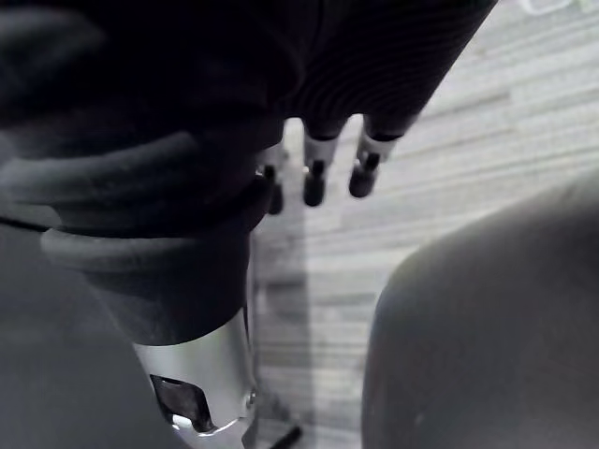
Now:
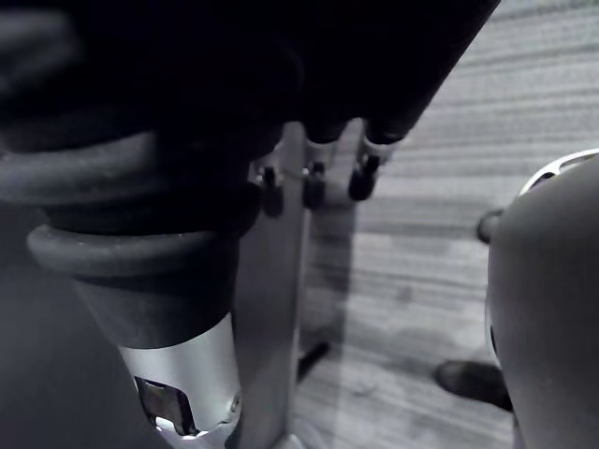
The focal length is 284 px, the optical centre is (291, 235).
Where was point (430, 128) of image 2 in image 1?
[355, 208]
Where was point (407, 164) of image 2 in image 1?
[342, 239]
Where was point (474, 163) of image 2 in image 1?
[395, 232]
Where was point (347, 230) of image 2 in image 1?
[301, 305]
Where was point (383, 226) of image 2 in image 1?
[332, 298]
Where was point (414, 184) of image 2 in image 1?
[351, 256]
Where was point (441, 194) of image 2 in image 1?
[375, 261]
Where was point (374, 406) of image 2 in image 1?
out of view
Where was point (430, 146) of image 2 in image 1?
[357, 222]
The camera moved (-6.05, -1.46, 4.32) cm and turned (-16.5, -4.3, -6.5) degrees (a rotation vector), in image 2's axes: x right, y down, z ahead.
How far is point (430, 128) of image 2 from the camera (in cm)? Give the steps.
Same point in image 1: (355, 208)
Lens distortion: small
Corrected for the turn = (355, 208) rotated by (16.5, 4.3, 6.5) degrees = (391, 129)
Parallax in x = 391 - 430 = -39 px
Pixels from centre = 391 - 291 = 100 px
Depth = (focal length * move right - pixels from centre * move ahead) / parallax = (284 * (-6.05) - 100 * 4.32) / (-39) = (-1718.2 - 432) / (-39) = -2150.2 / (-39) = 55.1 cm
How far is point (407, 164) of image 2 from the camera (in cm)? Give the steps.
Same point in image 1: (342, 239)
Lens distortion: small
Corrected for the turn = (342, 239) rotated by (16.5, 4.3, 6.5) degrees = (371, 162)
Parallax in x = 371 - 407 = -36 px
Pixels from centre = 371 - 291 = 80 px
Depth = (focal length * move right - pixels from centre * move ahead) / parallax = (284 * (-6.05) - 80 * 4.32) / (-36) = (-1718.2 - 345.6) / (-36) = -2063.8 / (-36) = 57.3 cm
